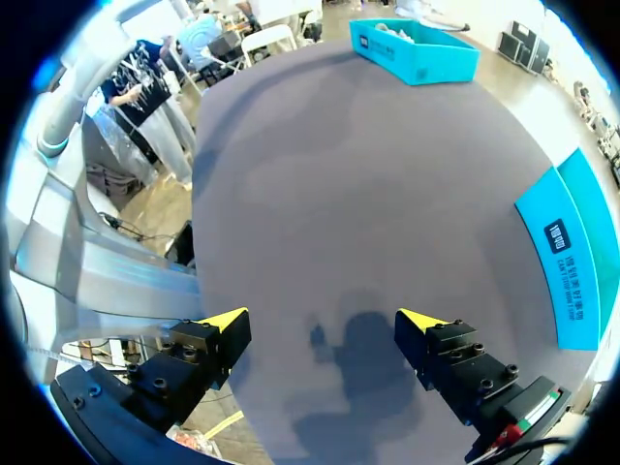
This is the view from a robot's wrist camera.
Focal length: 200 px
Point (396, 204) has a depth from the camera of 12.6 inches.
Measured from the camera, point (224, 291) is 12.9 inches away.
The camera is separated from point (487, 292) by 9.7 inches.
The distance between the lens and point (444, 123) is 14.1 inches.
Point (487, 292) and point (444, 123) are 14.7 inches apart.
